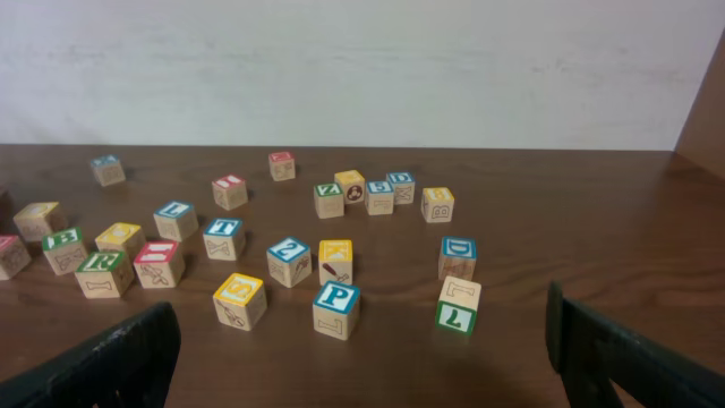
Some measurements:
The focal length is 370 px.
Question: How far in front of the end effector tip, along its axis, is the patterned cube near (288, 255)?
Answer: 0.210 metres along the approach axis.

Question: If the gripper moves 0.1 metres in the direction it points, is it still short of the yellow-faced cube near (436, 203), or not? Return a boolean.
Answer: True

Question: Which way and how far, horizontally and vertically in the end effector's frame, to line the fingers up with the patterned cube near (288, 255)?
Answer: The alignment correction needed for the patterned cube near (288, 255) in the gripper's frame is 0.065 metres to the left and 0.111 metres down.

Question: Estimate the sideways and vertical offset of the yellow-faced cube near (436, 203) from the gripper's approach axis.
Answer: Go 0.087 metres to the right and 0.106 metres down.

